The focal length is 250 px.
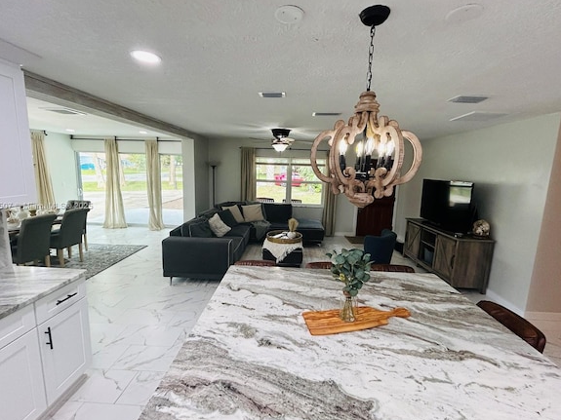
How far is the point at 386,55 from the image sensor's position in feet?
5.02

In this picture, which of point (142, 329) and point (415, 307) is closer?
point (415, 307)

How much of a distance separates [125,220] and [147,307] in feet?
16.0

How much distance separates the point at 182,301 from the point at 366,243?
2619 millimetres

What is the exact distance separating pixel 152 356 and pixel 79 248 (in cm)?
334

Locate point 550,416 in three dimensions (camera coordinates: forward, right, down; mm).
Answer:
(975, 1028, 786)

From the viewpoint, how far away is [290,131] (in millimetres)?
4819

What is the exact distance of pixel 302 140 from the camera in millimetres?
6512

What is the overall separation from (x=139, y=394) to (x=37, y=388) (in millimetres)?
642

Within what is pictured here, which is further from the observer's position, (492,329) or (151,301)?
(151,301)

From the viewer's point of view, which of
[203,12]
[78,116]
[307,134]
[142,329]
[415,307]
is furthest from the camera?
[307,134]

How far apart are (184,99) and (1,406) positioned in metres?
2.72

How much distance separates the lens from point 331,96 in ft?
8.10

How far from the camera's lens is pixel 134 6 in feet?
3.67

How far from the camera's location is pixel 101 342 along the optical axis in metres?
2.54

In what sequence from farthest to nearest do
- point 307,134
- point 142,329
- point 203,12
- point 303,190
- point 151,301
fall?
point 303,190 > point 307,134 > point 151,301 > point 142,329 > point 203,12

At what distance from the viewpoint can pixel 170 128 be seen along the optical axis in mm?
4599

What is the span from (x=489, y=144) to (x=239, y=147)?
17.2 feet

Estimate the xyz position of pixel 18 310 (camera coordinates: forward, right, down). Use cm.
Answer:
(147, -153, 58)

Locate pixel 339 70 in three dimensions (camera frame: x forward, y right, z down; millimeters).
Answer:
(1803, 420, -1005)

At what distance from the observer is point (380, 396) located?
1.04 meters

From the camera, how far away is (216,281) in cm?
398

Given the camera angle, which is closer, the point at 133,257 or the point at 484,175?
the point at 484,175
